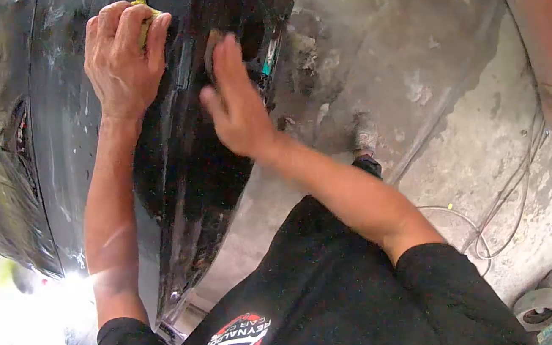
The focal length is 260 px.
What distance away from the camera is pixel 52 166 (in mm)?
370

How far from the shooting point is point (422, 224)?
0.292 metres

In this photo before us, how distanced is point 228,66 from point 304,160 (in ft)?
0.540

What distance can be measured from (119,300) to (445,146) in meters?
1.374

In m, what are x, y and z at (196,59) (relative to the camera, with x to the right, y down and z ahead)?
(-0.099, -0.137, 0.288)

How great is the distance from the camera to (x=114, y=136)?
0.813 ft

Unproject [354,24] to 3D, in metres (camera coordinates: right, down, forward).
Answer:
(0.355, -0.672, 1.008)

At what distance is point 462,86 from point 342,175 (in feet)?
3.572

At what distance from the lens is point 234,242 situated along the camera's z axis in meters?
1.935

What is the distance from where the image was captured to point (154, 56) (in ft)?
0.766

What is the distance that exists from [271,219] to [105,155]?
1.382 m

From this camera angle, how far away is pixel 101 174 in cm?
25.8

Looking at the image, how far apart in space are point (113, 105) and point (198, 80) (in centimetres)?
11.1

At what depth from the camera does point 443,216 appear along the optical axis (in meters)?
1.338

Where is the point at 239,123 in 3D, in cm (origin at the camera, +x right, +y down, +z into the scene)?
(-4.8, -6.4, 33.6)

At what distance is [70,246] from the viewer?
0.481 metres

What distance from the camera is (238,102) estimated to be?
13.05 inches
